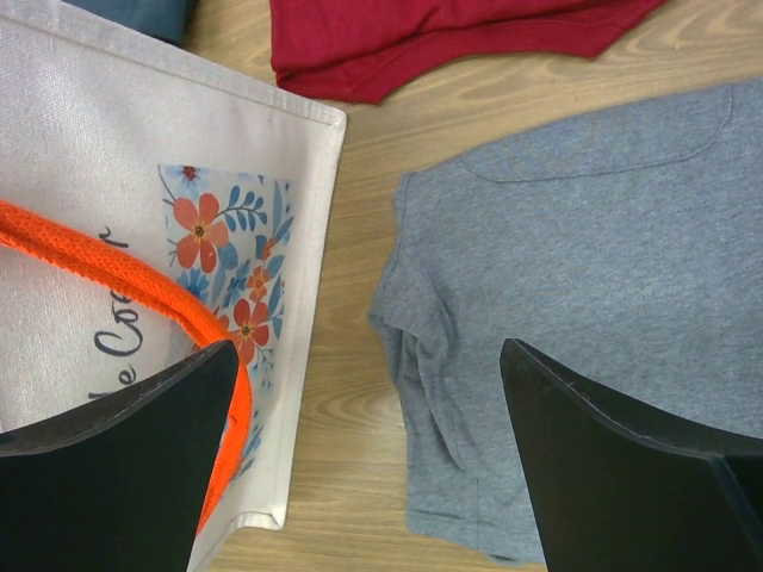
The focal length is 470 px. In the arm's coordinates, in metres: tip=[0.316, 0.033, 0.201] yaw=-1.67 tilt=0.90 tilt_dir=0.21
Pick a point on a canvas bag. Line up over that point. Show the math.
Canvas bag: at (138, 143)
Spot straight below the gripper: (467, 310)
Offset right in the image ≈ -0.111 m
Offset up in the image ≈ 0.081 m
Image right, in the arm's axes = (cos(yaw), sin(yaw)) = (cos(-1.67), sin(-1.67)) = (-0.099, -0.995)
Image up, in the arm's axes = (-sin(yaw), cos(yaw)) = (0.995, -0.099)
Move = offset right × image right + offset up × image up = -0.111 × (-0.099, -0.995) + 0.081 × (0.995, -0.099) = (0.092, 0.102) m
New position = tip + move = (0.316, 0.033) + (0.092, 0.102) = (0.408, 0.135) m
Length of the move = √(0.092² + 0.102²) = 0.137 m
Already lined up (within 0.02 m)? 0.137 ≥ 0.02, so no
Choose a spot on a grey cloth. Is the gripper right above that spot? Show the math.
Grey cloth: at (594, 237)
Spot straight below the gripper: (467, 310)
Offset right in the image ≈ 0.076 m
Offset up in the image ≈ 0.044 m
Image right, in the arm's axes = (cos(yaw), sin(yaw)) = (cos(-1.67), sin(-1.67)) = (-0.099, -0.995)
Image up, in the arm's axes = (-sin(yaw), cos(yaw)) = (0.995, -0.099)
Move = offset right × image right + offset up × image up = 0.076 × (-0.099, -0.995) + 0.044 × (0.995, -0.099) = (0.036, -0.080) m
New position = tip + move = (0.316, 0.033) + (0.036, -0.080) = (0.352, -0.047) m
Length of the move = √(0.036² + (-0.080)²) = 0.088 m
Lined up (within 0.02 m)? 0.088 ≥ 0.02, so no
